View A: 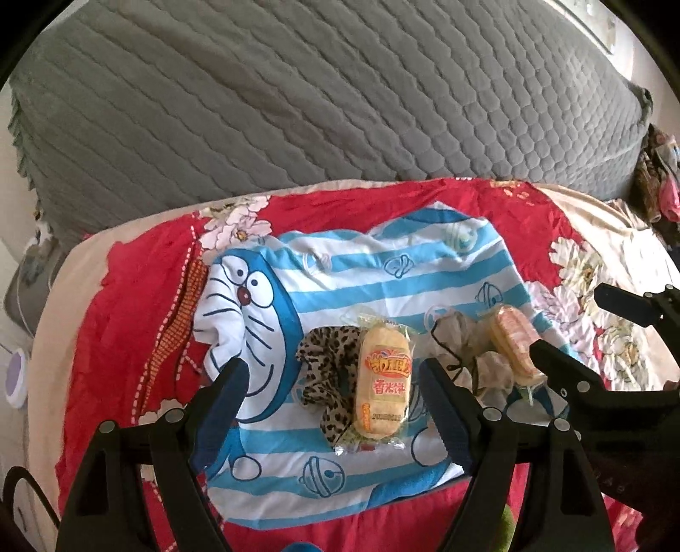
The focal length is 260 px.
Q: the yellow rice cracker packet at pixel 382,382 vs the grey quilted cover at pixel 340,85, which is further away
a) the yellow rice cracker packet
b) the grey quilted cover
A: b) the grey quilted cover
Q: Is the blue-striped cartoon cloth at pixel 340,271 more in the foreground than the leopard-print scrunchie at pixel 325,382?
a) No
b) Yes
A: a) No
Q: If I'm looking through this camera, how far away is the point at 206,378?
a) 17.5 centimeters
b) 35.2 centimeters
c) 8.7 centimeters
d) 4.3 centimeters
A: a) 17.5 centimeters
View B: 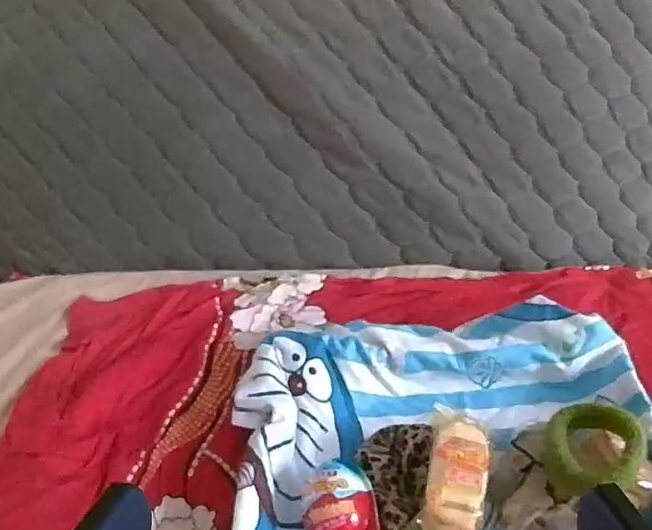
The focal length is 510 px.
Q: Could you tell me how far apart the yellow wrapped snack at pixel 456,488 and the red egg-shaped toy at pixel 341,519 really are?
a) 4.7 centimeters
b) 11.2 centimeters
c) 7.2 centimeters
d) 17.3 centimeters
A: c) 7.2 centimeters
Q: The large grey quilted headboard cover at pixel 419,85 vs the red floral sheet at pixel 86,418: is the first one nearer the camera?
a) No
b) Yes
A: a) No
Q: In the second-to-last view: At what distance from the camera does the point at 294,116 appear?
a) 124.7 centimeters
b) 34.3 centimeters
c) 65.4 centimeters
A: b) 34.3 centimeters
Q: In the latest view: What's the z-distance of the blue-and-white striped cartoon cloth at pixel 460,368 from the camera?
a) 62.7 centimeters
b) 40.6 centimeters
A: b) 40.6 centimeters
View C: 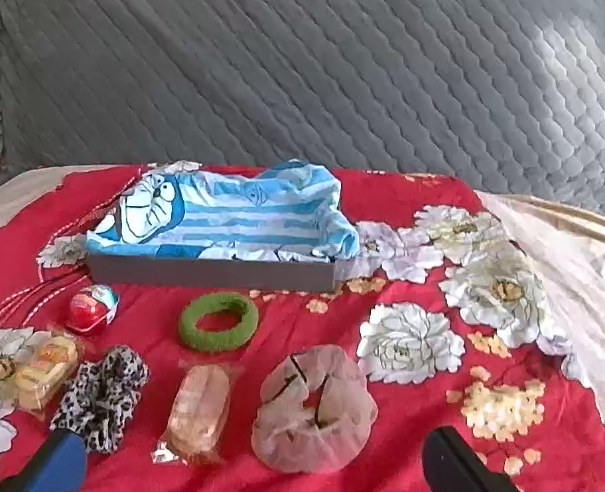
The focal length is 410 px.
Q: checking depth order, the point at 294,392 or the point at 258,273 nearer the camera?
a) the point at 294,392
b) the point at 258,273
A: a) the point at 294,392
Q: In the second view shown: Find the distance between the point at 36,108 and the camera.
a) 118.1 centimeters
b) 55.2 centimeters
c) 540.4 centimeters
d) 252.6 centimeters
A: b) 55.2 centimeters
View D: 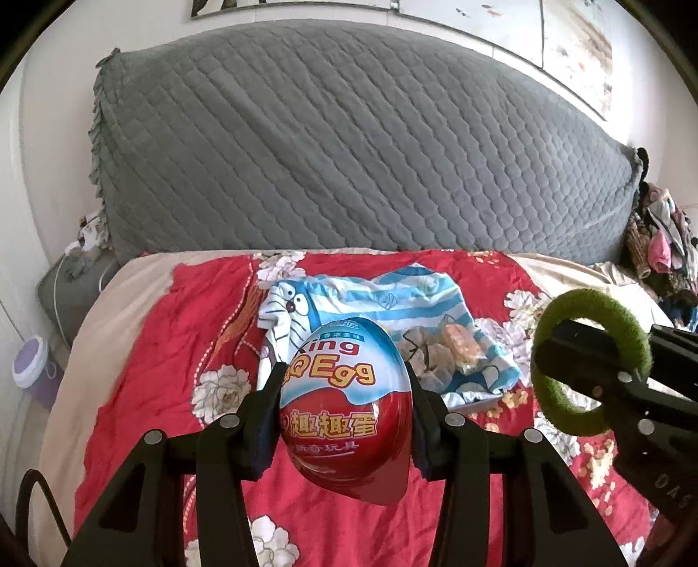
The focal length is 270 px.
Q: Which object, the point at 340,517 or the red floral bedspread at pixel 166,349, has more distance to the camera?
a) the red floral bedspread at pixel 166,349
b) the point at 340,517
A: a) the red floral bedspread at pixel 166,349
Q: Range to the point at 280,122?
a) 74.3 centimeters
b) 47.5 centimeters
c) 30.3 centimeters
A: b) 47.5 centimeters
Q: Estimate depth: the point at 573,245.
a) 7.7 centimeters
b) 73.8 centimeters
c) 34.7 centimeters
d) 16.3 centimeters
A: b) 73.8 centimeters
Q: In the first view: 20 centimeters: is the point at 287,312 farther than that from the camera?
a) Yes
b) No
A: a) Yes
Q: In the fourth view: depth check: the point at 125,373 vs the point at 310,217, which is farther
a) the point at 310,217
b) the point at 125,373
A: a) the point at 310,217
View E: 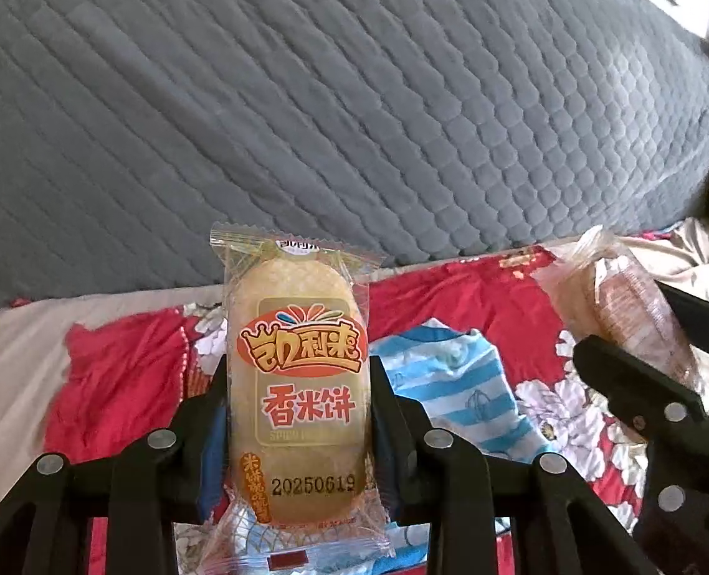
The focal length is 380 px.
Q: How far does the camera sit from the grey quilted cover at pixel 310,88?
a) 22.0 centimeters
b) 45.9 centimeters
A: b) 45.9 centimeters
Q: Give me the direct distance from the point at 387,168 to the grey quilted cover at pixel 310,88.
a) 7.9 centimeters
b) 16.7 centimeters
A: b) 16.7 centimeters
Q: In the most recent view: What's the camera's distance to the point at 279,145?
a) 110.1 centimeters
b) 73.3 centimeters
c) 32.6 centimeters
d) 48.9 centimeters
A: d) 48.9 centimeters
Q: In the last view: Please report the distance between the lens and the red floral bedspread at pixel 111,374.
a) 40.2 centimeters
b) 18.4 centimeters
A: a) 40.2 centimeters
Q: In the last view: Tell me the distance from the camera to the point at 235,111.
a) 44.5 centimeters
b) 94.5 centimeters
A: a) 44.5 centimeters
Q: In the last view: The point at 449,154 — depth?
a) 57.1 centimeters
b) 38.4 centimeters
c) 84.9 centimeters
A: a) 57.1 centimeters
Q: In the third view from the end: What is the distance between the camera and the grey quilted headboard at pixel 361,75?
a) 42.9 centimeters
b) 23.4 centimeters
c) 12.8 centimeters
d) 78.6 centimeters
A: d) 78.6 centimeters
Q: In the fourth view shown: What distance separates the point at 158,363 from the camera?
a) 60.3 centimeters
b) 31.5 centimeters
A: b) 31.5 centimeters
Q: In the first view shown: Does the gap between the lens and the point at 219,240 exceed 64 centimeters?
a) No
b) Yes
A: a) No
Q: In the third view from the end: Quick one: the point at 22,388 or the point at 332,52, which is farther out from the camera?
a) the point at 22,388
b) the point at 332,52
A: b) the point at 332,52
